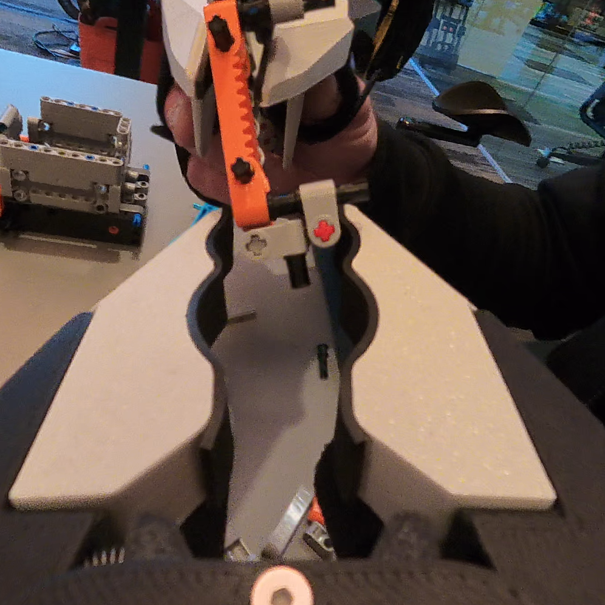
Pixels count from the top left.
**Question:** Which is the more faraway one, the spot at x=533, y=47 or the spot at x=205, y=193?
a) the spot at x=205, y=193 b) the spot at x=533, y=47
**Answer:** b

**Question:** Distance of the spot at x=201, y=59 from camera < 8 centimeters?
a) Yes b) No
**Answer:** b

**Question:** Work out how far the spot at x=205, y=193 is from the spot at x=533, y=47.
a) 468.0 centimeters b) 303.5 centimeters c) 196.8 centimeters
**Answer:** a

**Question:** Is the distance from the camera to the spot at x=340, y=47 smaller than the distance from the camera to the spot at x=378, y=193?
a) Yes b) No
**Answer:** a

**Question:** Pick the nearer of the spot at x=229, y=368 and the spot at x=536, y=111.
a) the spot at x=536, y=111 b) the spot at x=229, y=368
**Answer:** b

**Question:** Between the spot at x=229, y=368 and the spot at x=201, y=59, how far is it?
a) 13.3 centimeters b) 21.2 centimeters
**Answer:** b

